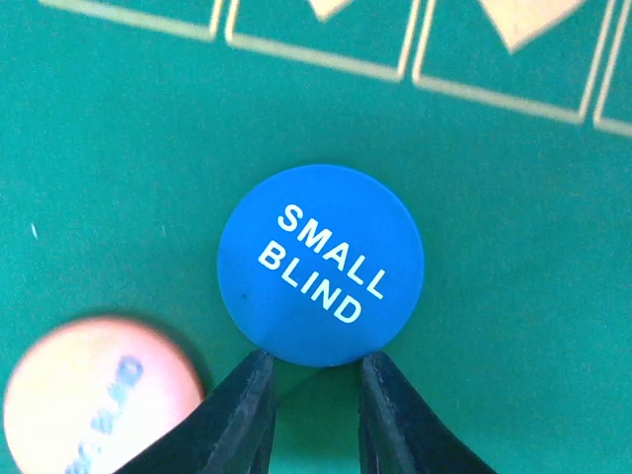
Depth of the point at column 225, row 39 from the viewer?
about 0.090 m
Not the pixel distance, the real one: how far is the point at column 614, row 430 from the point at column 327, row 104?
about 0.109 m
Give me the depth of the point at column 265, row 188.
about 0.089 m
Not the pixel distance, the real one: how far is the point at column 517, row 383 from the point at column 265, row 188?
about 0.079 m
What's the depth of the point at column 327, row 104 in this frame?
about 0.091 m
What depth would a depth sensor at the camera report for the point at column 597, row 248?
about 0.094 m
